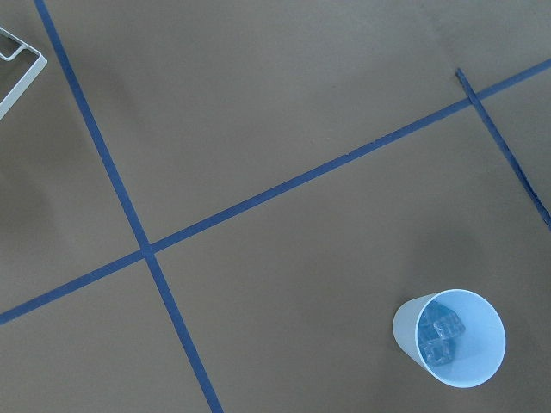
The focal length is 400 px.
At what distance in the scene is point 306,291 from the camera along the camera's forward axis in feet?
1.341

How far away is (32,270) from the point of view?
39.5 centimetres

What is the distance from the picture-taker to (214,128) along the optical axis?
43.5cm

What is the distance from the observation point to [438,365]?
0.374 meters

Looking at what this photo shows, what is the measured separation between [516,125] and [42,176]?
52.4 cm

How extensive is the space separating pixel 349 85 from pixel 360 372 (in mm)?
308

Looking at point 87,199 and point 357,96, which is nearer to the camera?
point 87,199

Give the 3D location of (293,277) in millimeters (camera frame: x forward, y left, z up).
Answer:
(410, -18, -71)

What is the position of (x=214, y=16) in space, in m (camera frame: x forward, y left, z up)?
(0.461, 0.070, 0.221)

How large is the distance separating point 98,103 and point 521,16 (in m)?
0.511

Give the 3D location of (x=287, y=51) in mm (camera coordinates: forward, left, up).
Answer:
(458, -13, 180)

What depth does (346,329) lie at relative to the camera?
15.91 inches

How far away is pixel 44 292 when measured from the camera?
0.392 m

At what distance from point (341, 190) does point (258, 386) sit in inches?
8.48

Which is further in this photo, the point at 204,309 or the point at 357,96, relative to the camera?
the point at 357,96

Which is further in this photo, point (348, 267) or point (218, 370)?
point (348, 267)

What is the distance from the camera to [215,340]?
0.394 m

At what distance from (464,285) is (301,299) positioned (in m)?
0.173

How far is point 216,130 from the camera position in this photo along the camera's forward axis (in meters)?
0.435

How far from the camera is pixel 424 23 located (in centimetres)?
47.7

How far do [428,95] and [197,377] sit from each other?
15.46 inches
